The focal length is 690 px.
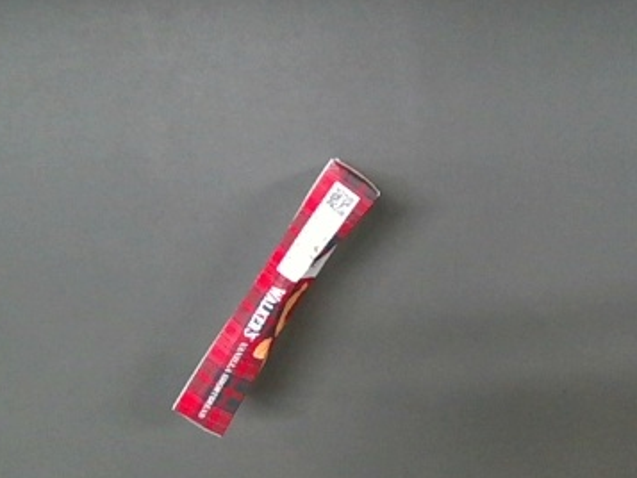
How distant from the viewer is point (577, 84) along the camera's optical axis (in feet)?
1.746

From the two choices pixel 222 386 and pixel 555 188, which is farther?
pixel 555 188

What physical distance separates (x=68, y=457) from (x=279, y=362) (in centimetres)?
19.8

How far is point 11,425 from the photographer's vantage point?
0.585m

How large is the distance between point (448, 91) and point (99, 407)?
384mm

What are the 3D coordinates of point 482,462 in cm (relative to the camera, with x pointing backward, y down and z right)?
(-57.2, 19.1, 14.0)

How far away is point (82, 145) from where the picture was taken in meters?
0.558

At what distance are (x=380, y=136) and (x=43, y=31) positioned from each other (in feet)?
0.891

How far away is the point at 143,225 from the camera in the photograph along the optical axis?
562 millimetres

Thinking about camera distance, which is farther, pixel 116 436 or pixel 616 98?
pixel 116 436

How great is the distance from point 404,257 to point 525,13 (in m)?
0.209

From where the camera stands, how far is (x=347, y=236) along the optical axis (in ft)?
1.650

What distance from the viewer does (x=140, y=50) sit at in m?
0.548

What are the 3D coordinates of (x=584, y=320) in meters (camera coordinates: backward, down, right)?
(-0.552, 0.066, 0.218)

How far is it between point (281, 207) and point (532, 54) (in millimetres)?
228

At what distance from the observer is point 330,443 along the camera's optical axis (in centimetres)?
57.4

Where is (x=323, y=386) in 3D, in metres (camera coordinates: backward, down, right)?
(-0.568, 0.122, 0.005)

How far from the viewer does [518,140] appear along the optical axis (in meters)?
0.539

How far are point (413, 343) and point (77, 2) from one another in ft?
1.222

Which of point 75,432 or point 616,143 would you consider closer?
point 616,143

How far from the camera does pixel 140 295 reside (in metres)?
0.568
